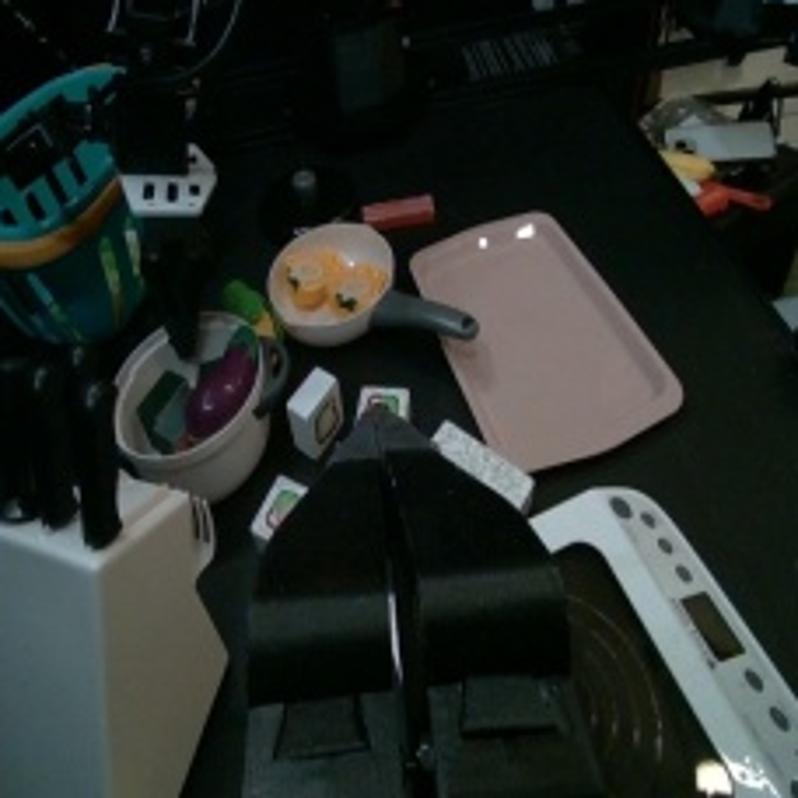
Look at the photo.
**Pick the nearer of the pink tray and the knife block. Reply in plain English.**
The knife block is nearer the lens.

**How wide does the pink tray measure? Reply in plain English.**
Around 13.7 cm, I'd say.

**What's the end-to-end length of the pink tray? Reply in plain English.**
Best guess, 20.3 cm.

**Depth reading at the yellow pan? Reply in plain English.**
About 49.8 cm.

